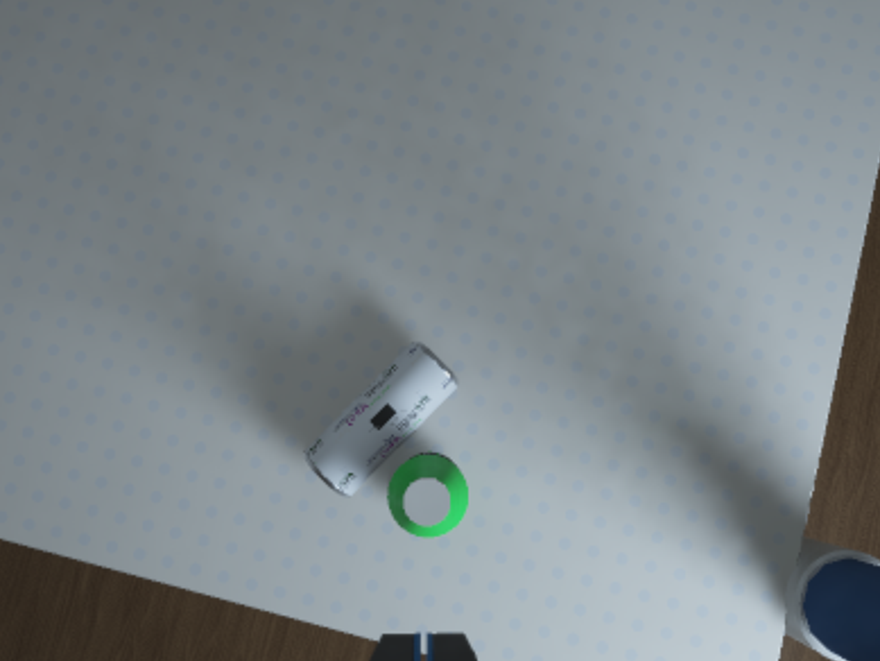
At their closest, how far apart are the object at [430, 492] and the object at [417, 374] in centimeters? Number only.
1.3
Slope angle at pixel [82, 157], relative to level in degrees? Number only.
0
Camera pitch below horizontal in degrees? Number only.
82
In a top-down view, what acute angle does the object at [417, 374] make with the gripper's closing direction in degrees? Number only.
45
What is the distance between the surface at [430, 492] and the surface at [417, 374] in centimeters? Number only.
14.2
